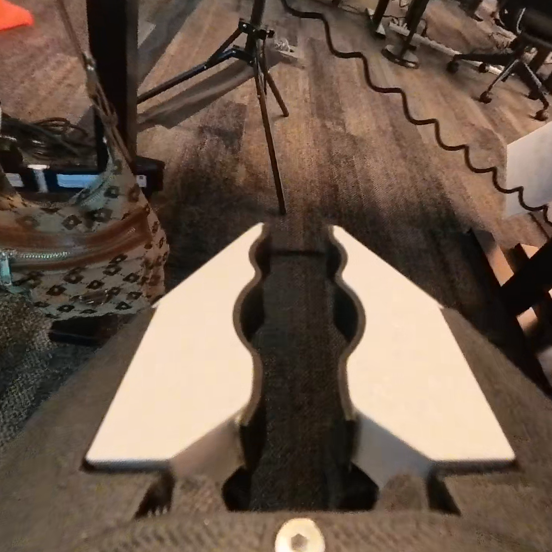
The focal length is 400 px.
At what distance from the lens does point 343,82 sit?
6.200 feet

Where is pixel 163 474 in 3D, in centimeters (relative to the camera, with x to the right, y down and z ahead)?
(-1.7, 3.1, 6.4)

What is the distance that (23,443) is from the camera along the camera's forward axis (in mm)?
69

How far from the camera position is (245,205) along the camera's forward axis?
1.100 m

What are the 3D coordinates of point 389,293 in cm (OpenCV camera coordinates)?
(2.9, 0.4, 9.8)

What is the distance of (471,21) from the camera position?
3.891 meters

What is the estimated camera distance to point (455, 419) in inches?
2.69

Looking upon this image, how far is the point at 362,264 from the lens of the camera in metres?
0.110

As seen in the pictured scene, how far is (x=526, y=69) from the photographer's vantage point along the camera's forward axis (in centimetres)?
234.4

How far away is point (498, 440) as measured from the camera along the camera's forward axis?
0.065m

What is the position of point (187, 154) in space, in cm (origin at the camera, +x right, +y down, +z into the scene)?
(-24.5, -35.2, 118.3)

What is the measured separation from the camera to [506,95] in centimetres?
247.5
